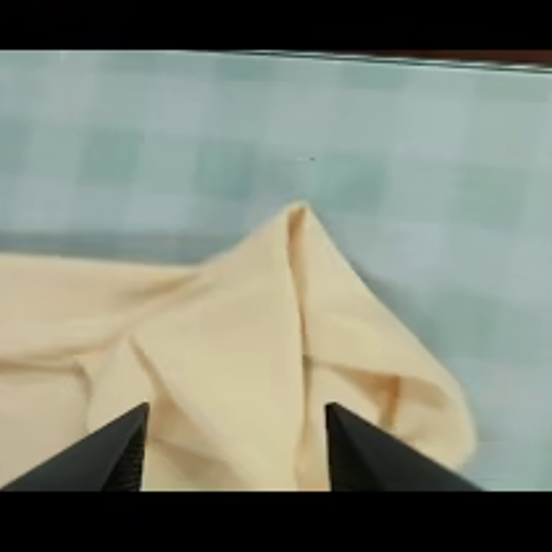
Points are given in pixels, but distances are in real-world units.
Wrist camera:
Euclidean pixel <453, 343>–pixel <348, 203> = 4.0 inches
Euclidean pixel <484, 414>–pixel <437, 350> = 1.7 inches
Euclidean pixel <109, 471>–pixel <208, 251> = 9.2 inches
pixel <484, 414> distance to camera = 13.5 inches
camera range to pixel <453, 343> = 13.8 inches
pixel <109, 471> camera depth = 5.6 inches
